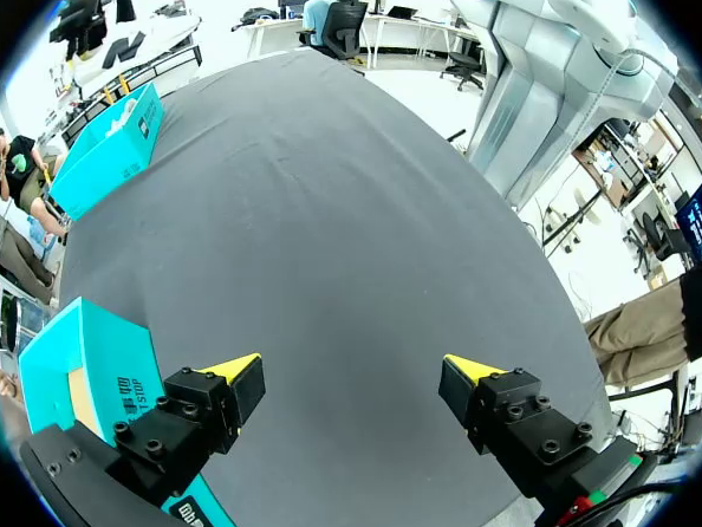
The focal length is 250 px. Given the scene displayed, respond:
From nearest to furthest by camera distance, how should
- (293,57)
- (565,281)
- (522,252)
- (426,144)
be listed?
(522,252), (426,144), (293,57), (565,281)

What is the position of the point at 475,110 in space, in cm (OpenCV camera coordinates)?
(134.8, -166.7, 209.1)

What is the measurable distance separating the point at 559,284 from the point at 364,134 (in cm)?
48.8

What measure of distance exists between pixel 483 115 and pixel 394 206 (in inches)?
24.93

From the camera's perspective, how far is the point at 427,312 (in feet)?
1.020

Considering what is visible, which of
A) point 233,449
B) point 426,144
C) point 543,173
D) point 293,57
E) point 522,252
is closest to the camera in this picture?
point 233,449

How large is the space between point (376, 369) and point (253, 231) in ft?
0.845

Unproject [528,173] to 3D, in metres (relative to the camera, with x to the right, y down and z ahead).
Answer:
(0.573, -0.294, 0.618)

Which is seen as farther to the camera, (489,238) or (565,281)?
(565,281)

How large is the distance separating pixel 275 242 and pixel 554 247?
1.800m

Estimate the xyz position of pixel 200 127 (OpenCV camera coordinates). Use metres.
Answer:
(-0.387, -0.350, 0.484)

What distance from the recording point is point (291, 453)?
0.732ft

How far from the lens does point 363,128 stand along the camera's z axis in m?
0.480

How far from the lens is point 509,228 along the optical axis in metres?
0.384

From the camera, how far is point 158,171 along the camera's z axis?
1.343 ft

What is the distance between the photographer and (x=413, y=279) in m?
0.330

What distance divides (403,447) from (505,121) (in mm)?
798

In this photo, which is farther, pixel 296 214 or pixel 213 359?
pixel 296 214

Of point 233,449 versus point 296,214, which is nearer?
point 233,449

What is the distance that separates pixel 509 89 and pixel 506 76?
73 mm

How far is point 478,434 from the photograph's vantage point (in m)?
0.065

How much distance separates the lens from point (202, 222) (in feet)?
1.161

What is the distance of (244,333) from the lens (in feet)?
0.932
